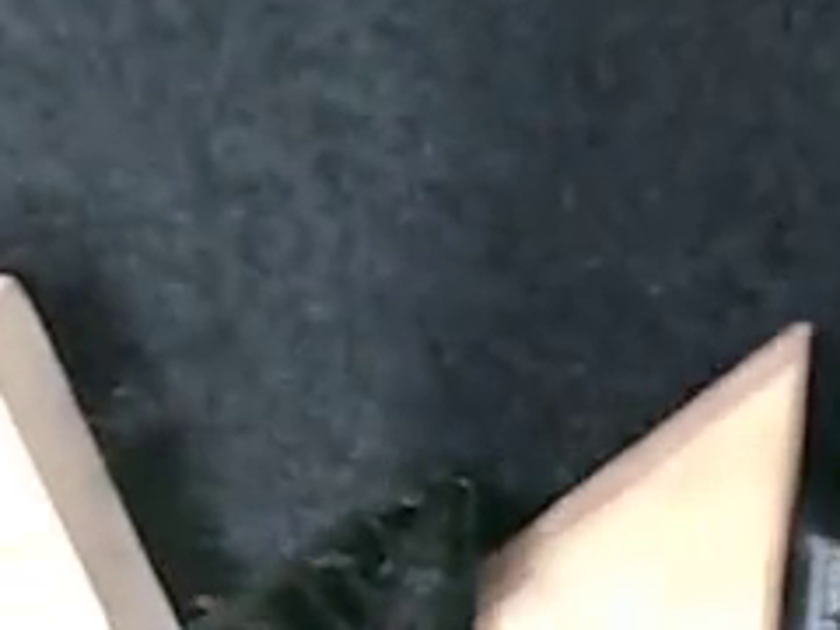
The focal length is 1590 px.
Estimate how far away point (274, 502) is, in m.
0.114
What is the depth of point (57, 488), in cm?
10.7
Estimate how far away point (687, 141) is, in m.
0.100
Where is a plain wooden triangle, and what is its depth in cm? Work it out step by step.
Pixel: (631, 624)
Edges: (489, 594), (778, 619)
Span in pixels = sqrt((778 - 489)^2 + (619 - 594)^2) = 290 px
Real span ≈ 2.1 cm
Depth = focal length * real span / span in pixels = 1590 * 2.1 / 290 = 11.5 cm
